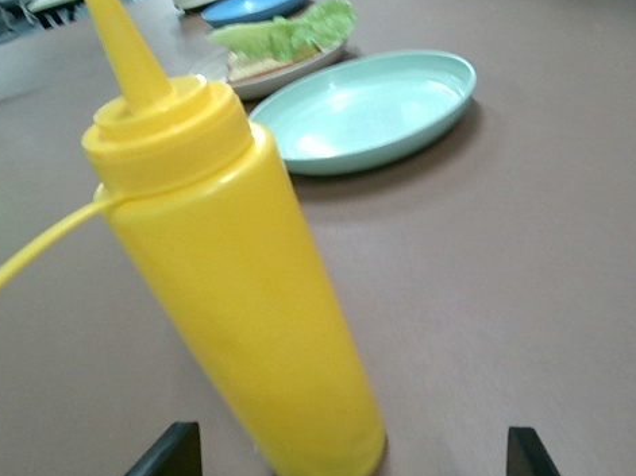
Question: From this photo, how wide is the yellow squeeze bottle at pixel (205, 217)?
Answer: about 1.7 in

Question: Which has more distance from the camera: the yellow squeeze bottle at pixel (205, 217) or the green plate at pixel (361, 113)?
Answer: the green plate

